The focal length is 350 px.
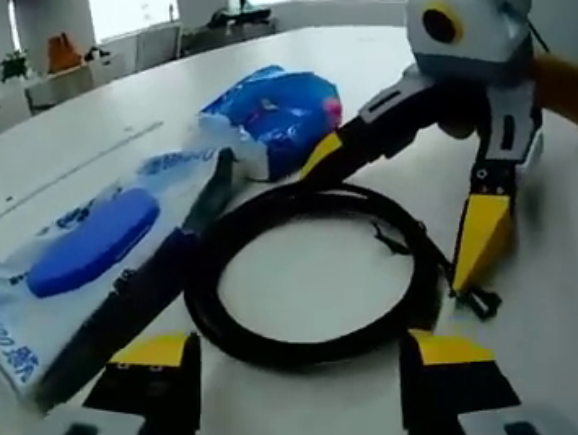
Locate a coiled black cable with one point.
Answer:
(284, 352)

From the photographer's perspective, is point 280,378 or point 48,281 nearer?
point 280,378

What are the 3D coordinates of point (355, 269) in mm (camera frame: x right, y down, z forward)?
(35, 28, 178)

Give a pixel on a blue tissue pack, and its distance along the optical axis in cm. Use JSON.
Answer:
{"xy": [284, 113], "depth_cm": 28.6}

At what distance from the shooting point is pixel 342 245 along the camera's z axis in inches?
7.69

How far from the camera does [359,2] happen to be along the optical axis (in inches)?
75.36

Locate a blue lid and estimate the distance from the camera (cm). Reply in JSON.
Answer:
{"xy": [87, 253], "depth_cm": 17.9}

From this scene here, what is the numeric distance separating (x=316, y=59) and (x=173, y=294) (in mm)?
656

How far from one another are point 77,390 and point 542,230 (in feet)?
0.892

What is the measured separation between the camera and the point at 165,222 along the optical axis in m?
0.198

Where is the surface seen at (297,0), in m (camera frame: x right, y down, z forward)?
(0.039, -1.560, 2.137)

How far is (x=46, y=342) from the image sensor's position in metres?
0.134

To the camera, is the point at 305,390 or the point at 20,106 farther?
the point at 20,106

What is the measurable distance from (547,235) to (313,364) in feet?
0.522

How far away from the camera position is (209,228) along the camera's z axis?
21.0 cm

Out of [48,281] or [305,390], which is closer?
[305,390]

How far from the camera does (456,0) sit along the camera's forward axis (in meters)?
0.152

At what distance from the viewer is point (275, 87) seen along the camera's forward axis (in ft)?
0.963

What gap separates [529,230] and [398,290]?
9.9 centimetres

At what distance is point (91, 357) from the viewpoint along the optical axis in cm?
14.1
